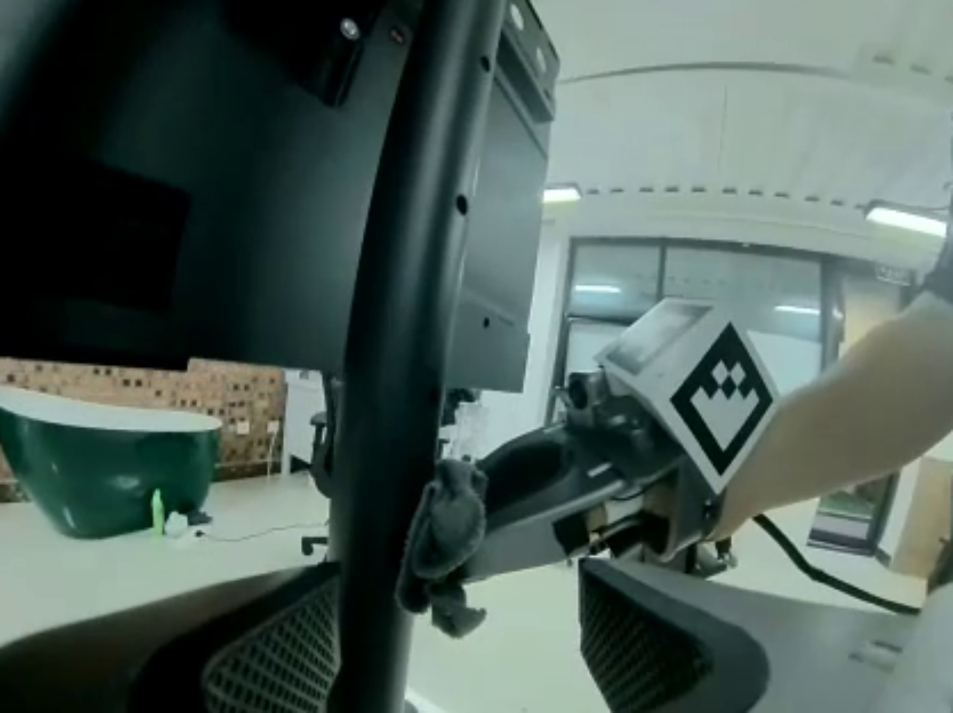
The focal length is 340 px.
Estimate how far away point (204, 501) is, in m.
1.708
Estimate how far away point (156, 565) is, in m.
1.116
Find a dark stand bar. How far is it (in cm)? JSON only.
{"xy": [410, 266], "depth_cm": 14.0}
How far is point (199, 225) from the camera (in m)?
0.136
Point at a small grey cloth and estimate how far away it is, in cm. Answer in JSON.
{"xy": [446, 531], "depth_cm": 12.6}
